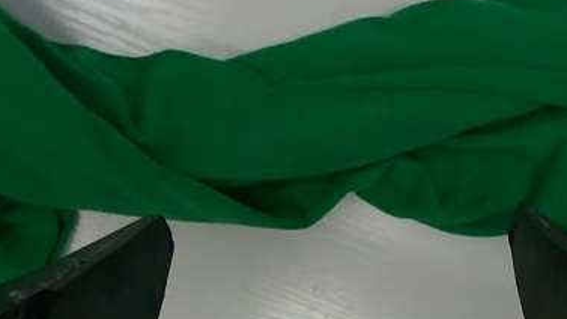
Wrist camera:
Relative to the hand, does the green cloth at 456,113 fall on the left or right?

Confirmed: right.

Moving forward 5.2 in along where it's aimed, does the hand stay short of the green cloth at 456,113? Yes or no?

No

